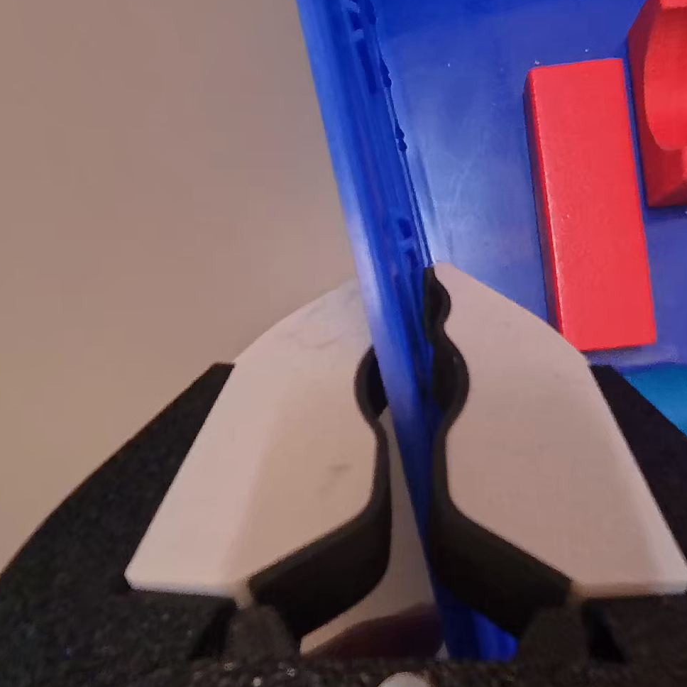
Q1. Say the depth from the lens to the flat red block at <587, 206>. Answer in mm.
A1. I'd estimate 165 mm.

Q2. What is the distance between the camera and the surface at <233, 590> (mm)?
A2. Around 65 mm.

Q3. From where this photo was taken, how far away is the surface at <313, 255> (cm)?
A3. That's 19.9 cm.

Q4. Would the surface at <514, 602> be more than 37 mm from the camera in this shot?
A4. yes

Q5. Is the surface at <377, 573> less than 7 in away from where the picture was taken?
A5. yes

